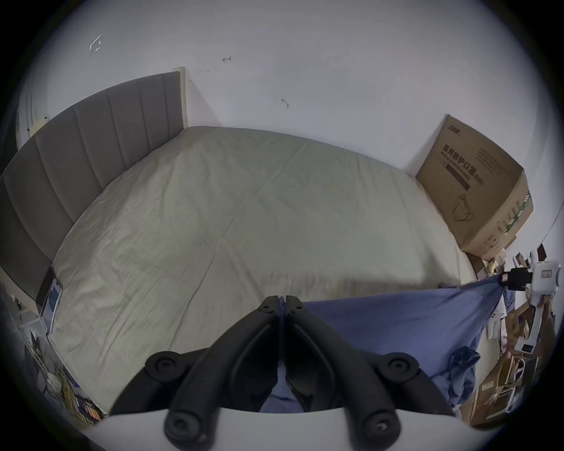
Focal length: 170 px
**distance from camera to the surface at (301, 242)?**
Approximately 348 millimeters

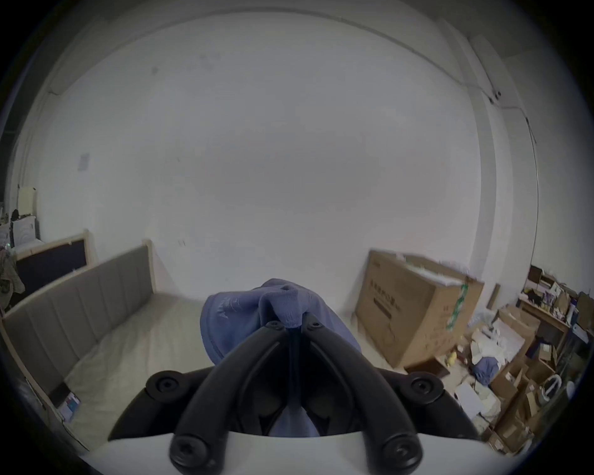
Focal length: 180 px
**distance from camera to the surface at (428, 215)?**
Approximately 1154 millimeters

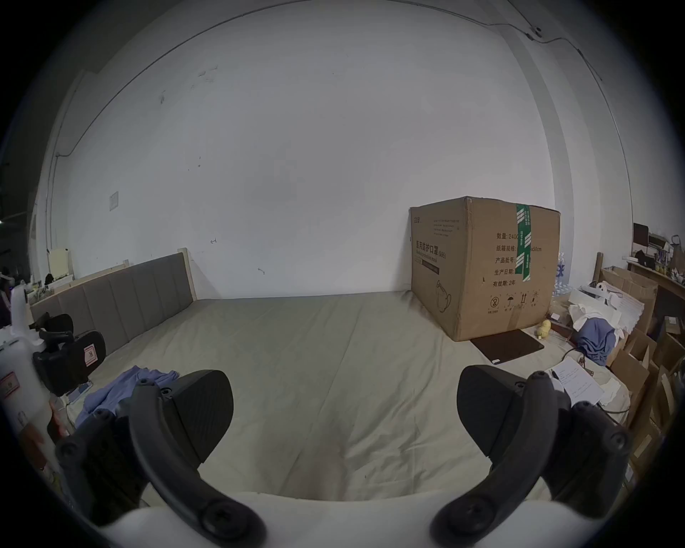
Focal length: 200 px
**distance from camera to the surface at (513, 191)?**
Approximately 1108 millimeters

